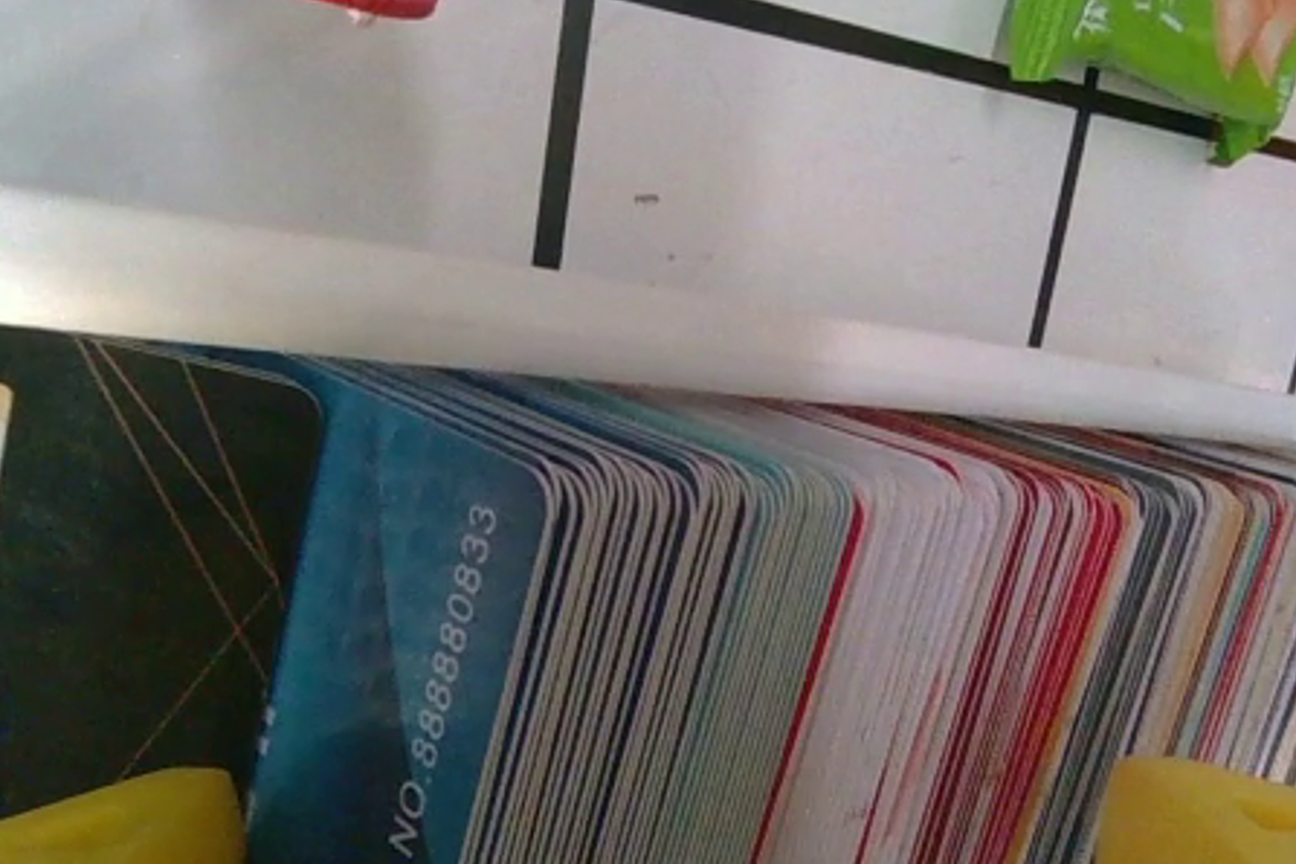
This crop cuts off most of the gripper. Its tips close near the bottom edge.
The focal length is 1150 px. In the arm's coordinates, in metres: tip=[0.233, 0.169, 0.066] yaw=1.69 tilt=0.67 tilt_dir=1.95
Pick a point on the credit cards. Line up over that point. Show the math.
Credit cards: pixel (877, 711)
Spot straight below the gripper: (668, 826)
Gap right in the picture ≈ 0.023 m
Gap up in the picture ≈ 0.003 m
Picture right, in the arm's axes = (cos(yaw), sin(yaw)) = (cos(1.69), sin(1.69)) = (-0.119, 0.993)
Picture up, in the arm's axes = (-sin(yaw), cos(yaw)) = (-0.993, -0.119)
Move = gap right · picture right + gap up · picture up = 0.023 · (-0.119, 0.993) + 0.003 · (-0.993, -0.119) = (-0.006, 0.022) m
Goal = tip + move = (0.233, 0.169) + (-0.006, 0.022) = (0.227, 0.191) m
Distance to move = √((-0.006)² + 0.022²) = 0.023 m
Lined up before moving (within 0.02 m)? 0.023 ≥ 0.02, so no
